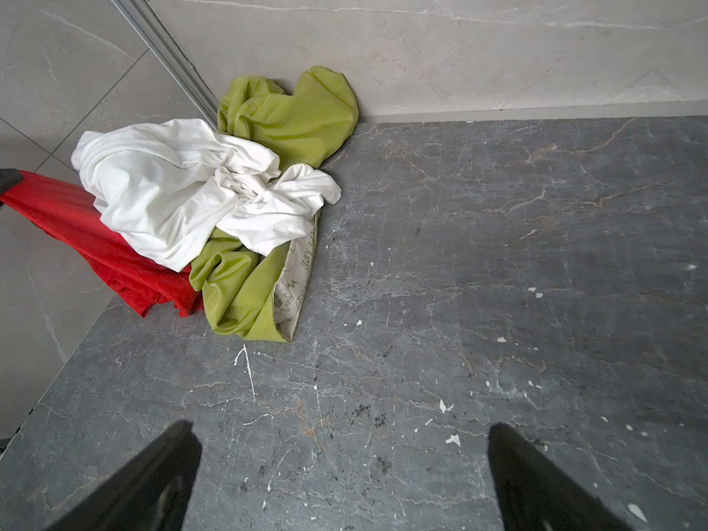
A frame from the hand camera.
Of the spot at (79, 373) and the spot at (202, 208), the shallower in depth is the spot at (202, 208).
From where the picture was taken, the spot at (243, 147) is about 408 mm away.
Seen from the camera, of the spot at (409, 223) and the spot at (285, 104) the further one is the spot at (285, 104).
Seen from the camera, the spot at (636, 73) lies at a depth of 326 mm.
